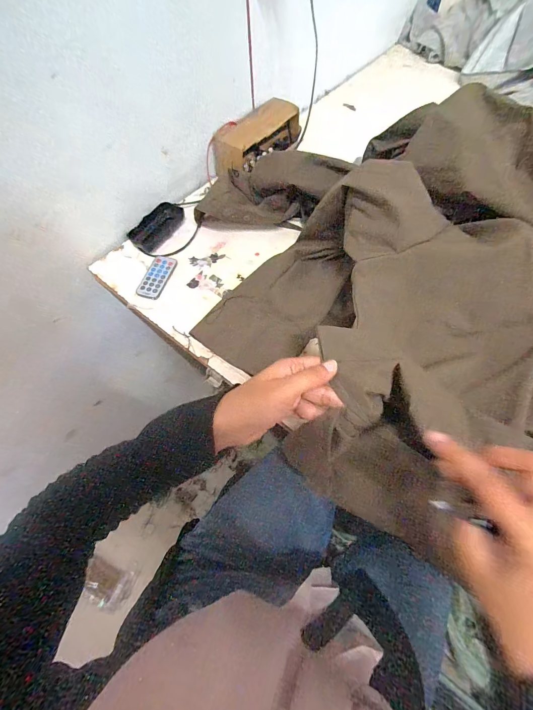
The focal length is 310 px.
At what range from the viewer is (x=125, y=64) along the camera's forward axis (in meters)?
0.435

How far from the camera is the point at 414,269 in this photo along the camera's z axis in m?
0.374

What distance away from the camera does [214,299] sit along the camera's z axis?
1.612 ft

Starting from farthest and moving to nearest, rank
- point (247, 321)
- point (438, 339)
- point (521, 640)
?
point (247, 321)
point (438, 339)
point (521, 640)

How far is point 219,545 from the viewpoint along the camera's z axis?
0.457 m

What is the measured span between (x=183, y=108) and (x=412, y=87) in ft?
1.892

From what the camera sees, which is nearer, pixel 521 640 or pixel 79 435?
pixel 521 640

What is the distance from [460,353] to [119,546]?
1.072 m

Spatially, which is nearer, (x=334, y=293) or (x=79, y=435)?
(x=334, y=293)

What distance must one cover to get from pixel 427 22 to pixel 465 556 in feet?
4.101

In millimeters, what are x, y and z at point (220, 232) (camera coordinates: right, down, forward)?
(-82, -221, 554)

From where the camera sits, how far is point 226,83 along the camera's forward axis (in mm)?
564

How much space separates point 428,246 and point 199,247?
14.16 inches

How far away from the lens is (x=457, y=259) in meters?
0.369

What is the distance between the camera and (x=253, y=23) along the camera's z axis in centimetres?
50.8

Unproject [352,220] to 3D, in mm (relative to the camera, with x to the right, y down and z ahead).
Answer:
(109, -170, 389)

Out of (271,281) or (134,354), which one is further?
(134,354)

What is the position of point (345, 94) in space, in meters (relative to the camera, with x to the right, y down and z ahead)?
(0.191, -0.632, 0.747)

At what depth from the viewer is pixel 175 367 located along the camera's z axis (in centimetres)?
94.5

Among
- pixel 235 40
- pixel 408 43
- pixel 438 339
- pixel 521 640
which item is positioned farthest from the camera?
pixel 408 43

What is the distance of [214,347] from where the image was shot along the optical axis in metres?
0.444

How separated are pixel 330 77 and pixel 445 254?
0.674 meters

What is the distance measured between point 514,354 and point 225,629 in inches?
15.49
